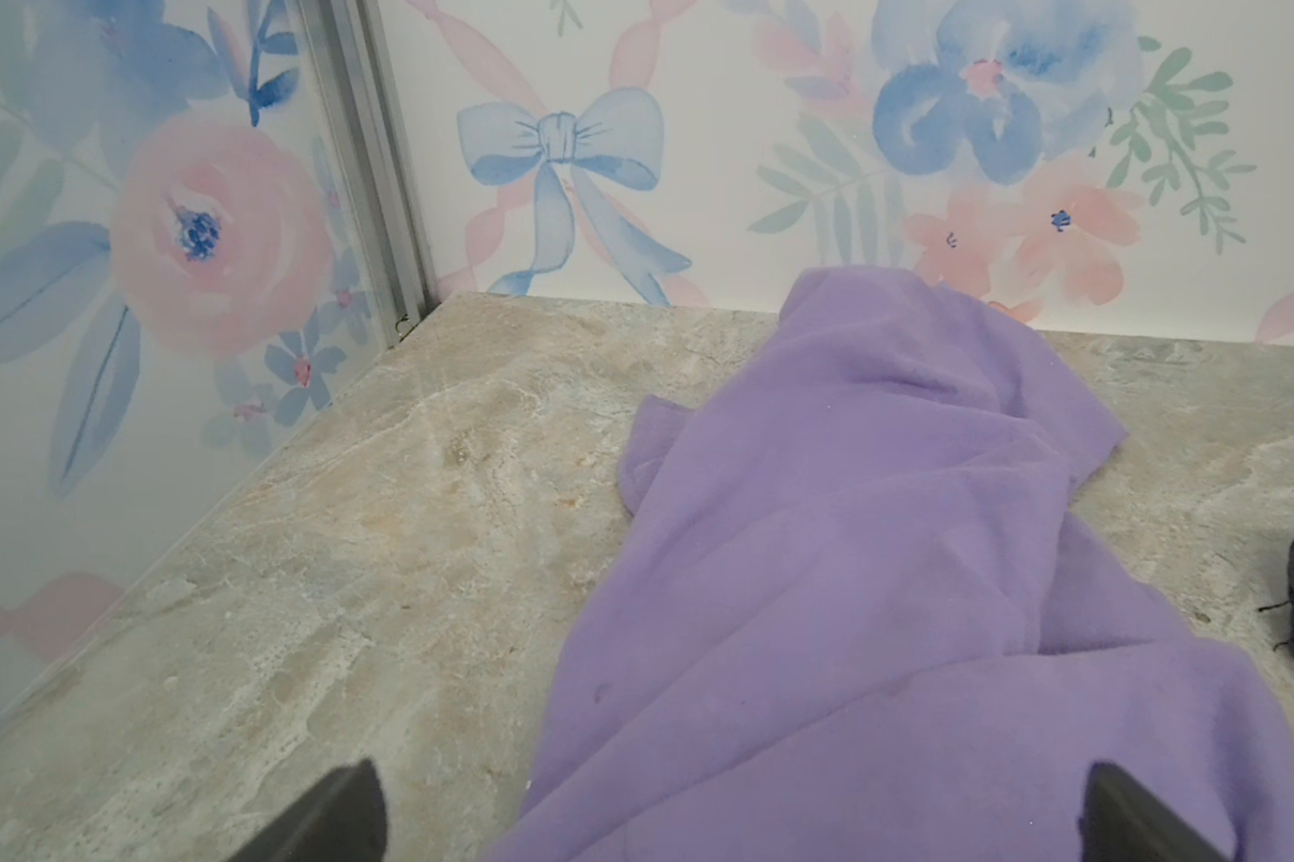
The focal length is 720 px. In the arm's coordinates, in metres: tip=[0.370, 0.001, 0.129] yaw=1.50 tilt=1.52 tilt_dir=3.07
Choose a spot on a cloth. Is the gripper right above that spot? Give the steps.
Cloth: at (866, 652)
Spot straight below the gripper: below the picture
Offset right in the picture: about 0.040 m
Offset up in the picture: about 0.078 m
Picture right, in the arm's axes = (cos(yaw), sin(yaw)) = (cos(1.50), sin(1.50)) = (0.071, 0.997)
Picture up, in the arm's axes = (-sin(yaw), cos(yaw)) = (-0.997, 0.071)
Move = offset right * picture right + offset up * picture up = 0.040 * (0.071, 0.997) + 0.078 * (-0.997, 0.071) = (-0.075, 0.045) m
Goal = tip + move = (0.370, 0.001) + (-0.075, 0.045) = (0.295, 0.046) m
Distance to move = sqrt((-0.075)^2 + 0.045^2) = 0.087 m
Lined up (within 0.02 m)? 0.087 >= 0.02, so no
